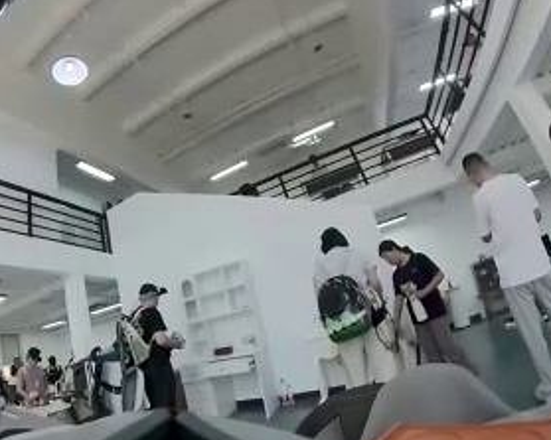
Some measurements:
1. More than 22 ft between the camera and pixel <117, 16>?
No
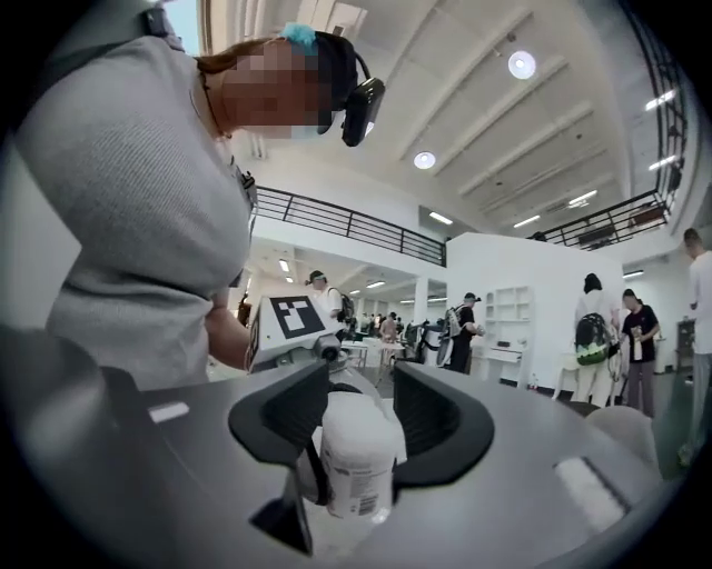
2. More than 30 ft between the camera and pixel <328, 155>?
No
